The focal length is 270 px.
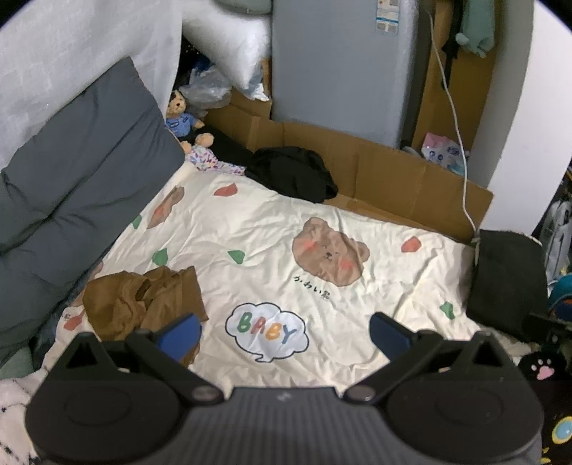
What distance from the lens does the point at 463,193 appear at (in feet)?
2.100

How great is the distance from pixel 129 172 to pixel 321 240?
1.927 ft

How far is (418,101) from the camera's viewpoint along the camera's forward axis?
2.639 feet

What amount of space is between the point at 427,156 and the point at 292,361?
0.879m

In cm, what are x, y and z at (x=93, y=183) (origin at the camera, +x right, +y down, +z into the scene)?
(-51.2, -18.5, 55.9)

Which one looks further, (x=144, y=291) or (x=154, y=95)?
(x=154, y=95)

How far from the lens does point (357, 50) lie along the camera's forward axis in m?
0.589

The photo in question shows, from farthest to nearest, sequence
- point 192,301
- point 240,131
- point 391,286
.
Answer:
point 240,131
point 391,286
point 192,301

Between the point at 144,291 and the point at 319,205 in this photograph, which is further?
the point at 319,205

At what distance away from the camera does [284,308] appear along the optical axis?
58.2 cm

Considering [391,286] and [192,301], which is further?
[391,286]

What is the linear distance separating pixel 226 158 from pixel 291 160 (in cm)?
27.9

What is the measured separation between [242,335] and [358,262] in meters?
0.343

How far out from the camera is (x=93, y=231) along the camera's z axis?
0.595m

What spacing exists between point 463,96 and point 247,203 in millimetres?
885

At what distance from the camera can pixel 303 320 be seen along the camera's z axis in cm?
56.5

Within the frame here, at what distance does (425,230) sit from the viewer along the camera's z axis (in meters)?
0.784

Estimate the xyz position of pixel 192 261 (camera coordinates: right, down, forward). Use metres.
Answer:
(-0.240, 0.022, 0.668)

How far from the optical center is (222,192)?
2.595ft

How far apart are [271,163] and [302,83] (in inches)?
11.75

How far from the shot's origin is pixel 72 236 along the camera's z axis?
53.6cm

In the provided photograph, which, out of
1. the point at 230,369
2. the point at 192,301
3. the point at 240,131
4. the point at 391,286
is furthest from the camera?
the point at 240,131

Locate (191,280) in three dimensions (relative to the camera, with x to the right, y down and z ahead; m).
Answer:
(-0.216, 0.065, 0.594)
